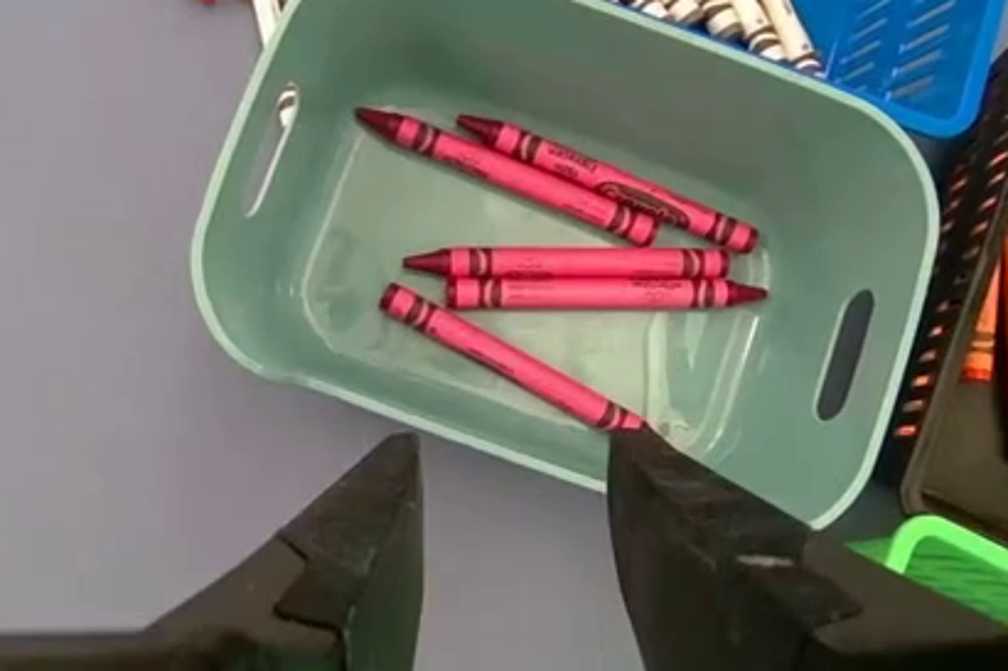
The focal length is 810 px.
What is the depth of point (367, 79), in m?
0.220
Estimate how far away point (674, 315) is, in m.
0.231
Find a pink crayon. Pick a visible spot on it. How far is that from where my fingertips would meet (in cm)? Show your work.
Where the fingertips would meet: pixel (519, 483), depth ≈ 10.9 cm
Pink crayon: pixel (409, 133), depth ≈ 22.5 cm
Forward = object depth - fingertip depth = 22.5 - 10.9 = 11.6 cm
Right of the fingertips ≈ -1.9 cm
Down from the fingertips ≈ -7.8 cm
Total distance = sqrt(forward^2 + right^2 + down^2) = sqrt(11.6^2 + (-1.9)^2 + (-7.8)^2) = 14.1 cm
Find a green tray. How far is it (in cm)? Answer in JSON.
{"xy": [426, 30], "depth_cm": 20.4}
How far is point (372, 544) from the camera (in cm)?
7.3
